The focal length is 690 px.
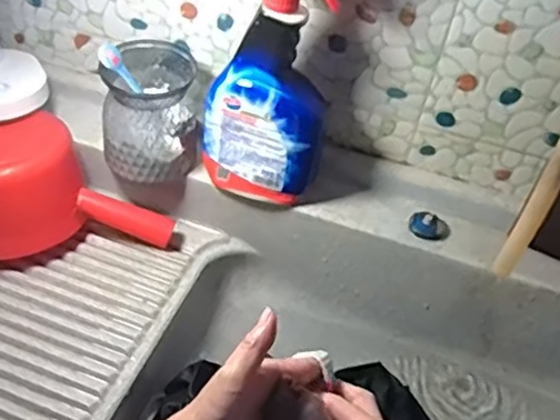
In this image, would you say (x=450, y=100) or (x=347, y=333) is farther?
(x=347, y=333)

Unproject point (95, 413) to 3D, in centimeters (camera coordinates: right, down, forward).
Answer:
(-17.0, 18.6, 61.3)

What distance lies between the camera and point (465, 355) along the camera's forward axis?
814 mm

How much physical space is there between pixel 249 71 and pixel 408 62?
16.0cm

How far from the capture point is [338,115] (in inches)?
30.52

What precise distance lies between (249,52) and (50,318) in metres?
0.336

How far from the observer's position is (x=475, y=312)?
0.779 meters

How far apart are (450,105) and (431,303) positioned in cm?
22.1

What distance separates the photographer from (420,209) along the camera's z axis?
0.790 metres

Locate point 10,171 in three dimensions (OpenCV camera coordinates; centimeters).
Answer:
(-27.9, -4.0, 69.3)

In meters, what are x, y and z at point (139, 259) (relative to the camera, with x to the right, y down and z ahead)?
(-0.163, 0.057, 0.781)

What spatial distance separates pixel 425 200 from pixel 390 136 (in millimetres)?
82

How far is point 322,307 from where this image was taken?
0.852 metres

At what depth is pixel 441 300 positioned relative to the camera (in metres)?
0.786

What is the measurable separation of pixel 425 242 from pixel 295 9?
0.282 metres

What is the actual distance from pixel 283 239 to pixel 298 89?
185 millimetres

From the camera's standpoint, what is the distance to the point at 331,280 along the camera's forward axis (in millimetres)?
825

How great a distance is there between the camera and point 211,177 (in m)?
0.774

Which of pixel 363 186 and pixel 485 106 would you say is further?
pixel 363 186

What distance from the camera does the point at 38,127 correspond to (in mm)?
750
